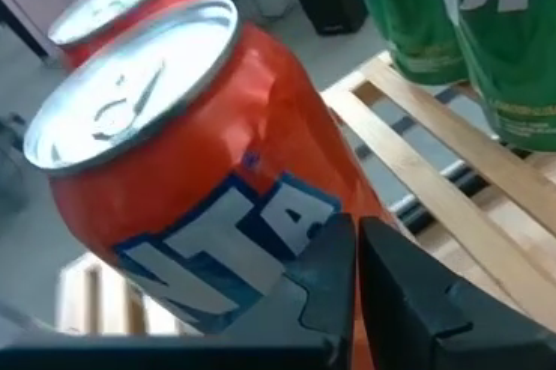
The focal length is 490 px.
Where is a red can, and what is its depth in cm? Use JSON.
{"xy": [191, 152], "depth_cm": 9.9}
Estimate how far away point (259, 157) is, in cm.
10.3
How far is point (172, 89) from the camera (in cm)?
10.2
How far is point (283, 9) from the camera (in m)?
2.886
